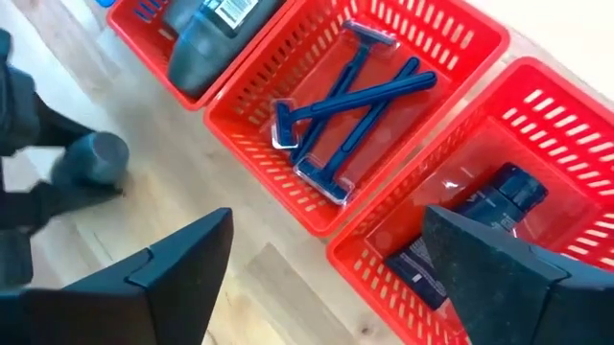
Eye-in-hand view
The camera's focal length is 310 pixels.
After a 100mm push forward along its pointing axis, is the end effector still shy of the blue razor @ (318,176)? Return a boolean.
True
